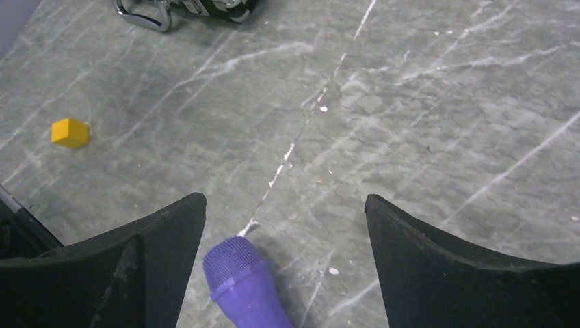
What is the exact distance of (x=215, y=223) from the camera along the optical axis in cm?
27.8

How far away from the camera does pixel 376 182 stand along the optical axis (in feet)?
0.807

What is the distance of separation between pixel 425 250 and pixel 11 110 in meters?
0.558

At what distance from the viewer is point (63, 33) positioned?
1.405 ft

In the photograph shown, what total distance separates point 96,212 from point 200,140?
0.144 metres

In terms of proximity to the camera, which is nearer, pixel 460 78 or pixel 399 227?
pixel 399 227

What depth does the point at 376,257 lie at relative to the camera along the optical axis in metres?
0.129

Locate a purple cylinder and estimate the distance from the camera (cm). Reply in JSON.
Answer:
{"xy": [242, 279], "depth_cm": 21.1}

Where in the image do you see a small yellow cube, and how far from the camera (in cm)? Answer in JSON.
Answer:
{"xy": [70, 132], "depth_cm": 33.6}

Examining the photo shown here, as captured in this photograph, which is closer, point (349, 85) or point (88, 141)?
point (349, 85)

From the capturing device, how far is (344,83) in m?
0.279

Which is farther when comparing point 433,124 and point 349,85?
point 349,85

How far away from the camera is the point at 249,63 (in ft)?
1.038

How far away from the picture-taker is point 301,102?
286 millimetres

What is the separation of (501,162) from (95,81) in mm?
456

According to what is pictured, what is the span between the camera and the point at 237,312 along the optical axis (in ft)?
0.681

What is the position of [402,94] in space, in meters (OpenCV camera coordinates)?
(0.094, -0.060, 0.260)

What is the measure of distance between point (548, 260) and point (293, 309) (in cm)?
18.5

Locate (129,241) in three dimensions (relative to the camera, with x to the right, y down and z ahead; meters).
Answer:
(-0.047, 0.023, 0.084)
